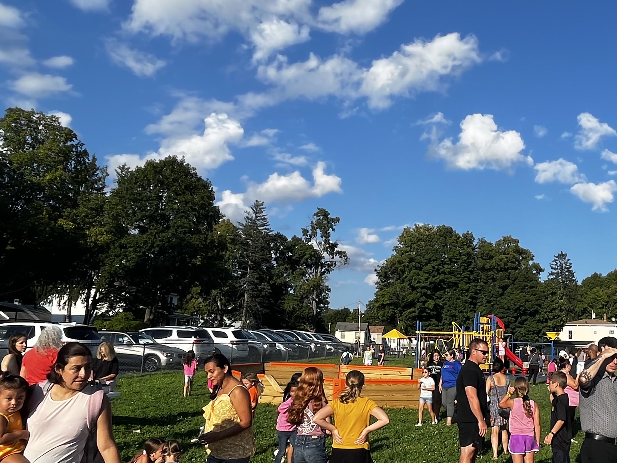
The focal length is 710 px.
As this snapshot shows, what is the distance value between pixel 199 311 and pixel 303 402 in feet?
186

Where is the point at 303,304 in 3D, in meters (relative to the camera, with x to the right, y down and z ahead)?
(-0.06, 7.33, 71.01)

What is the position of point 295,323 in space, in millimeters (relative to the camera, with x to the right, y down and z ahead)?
(-908, 9328, 72390)

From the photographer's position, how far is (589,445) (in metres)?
5.86

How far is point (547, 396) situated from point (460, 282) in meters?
43.5

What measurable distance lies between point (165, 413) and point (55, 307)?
199ft

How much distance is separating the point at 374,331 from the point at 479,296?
10.6m

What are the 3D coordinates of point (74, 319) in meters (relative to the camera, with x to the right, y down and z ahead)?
(-17.68, 7.02, 59.48)

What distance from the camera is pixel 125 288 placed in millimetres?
48871

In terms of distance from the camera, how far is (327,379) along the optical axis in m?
17.1

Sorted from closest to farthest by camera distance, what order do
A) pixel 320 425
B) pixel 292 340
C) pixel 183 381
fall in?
pixel 320 425
pixel 183 381
pixel 292 340

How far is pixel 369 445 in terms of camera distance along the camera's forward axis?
11.8 meters

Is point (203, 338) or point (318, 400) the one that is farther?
point (203, 338)

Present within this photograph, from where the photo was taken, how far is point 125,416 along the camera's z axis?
15640 millimetres

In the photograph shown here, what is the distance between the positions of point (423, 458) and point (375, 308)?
57.7 meters

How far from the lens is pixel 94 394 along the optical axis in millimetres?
5202

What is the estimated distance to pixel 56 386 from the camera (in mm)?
5240

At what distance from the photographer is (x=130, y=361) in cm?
2915

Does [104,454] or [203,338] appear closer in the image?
[104,454]

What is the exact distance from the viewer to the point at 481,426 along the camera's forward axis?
9.16 m

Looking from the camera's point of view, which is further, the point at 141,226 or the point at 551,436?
the point at 141,226

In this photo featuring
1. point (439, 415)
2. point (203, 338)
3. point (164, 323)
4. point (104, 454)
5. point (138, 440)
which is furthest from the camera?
point (164, 323)

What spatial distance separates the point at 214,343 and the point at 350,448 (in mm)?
27927
